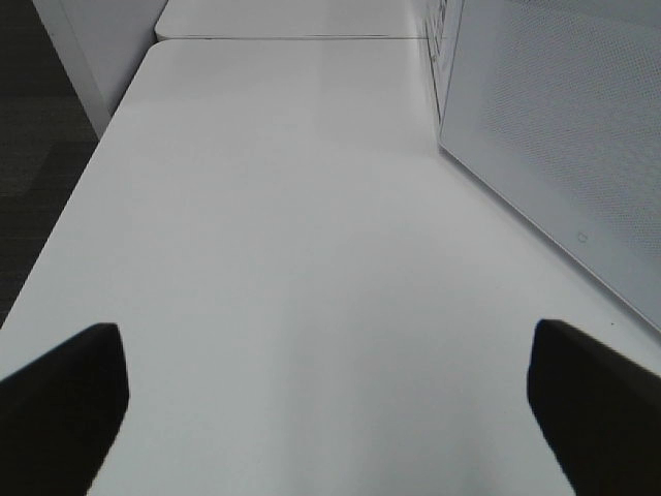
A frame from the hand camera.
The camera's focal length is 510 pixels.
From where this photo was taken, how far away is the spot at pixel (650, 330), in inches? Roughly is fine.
15 inches
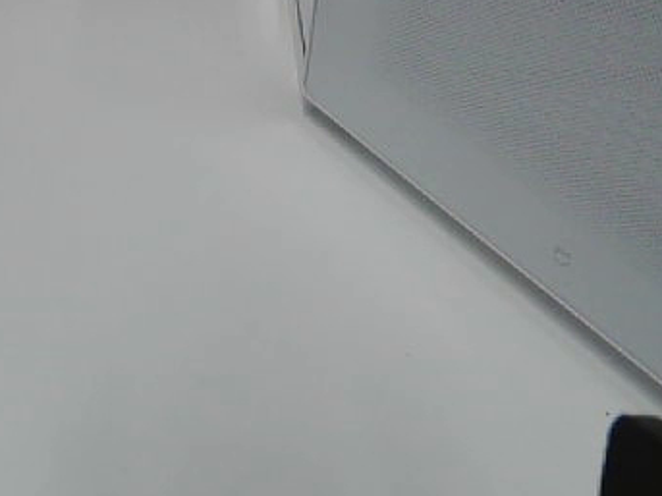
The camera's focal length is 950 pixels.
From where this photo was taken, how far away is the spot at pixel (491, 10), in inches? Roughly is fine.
16 inches
